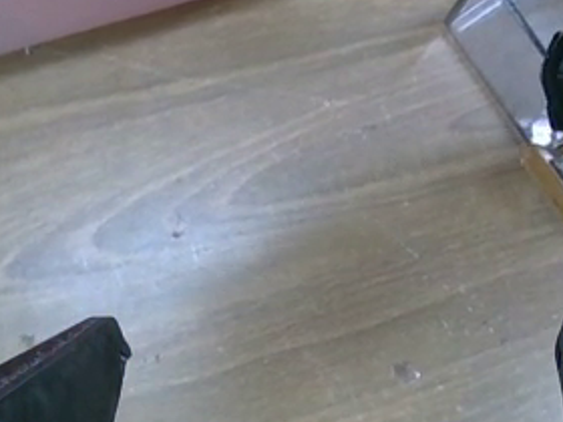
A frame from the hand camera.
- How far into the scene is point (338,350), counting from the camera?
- 12.6 inches
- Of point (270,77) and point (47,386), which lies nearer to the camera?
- point (47,386)
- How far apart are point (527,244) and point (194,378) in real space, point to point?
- 5.8 inches
